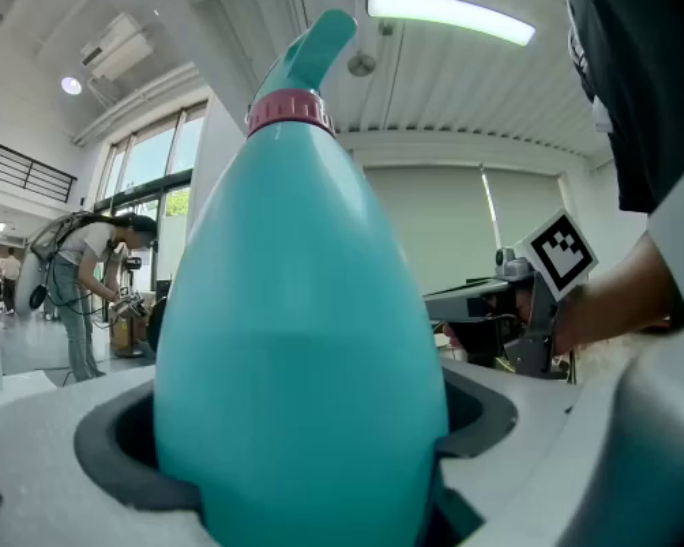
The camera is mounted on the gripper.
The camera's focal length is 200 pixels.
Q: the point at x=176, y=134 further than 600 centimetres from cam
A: No.
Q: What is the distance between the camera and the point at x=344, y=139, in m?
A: ~2.164 metres.
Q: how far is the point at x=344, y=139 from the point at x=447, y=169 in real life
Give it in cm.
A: ~133.3 centimetres.
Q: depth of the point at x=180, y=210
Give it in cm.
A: ~259.7 centimetres.
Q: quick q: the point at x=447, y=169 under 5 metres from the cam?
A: Yes.
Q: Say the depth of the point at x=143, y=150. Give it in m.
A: ~2.620 metres.
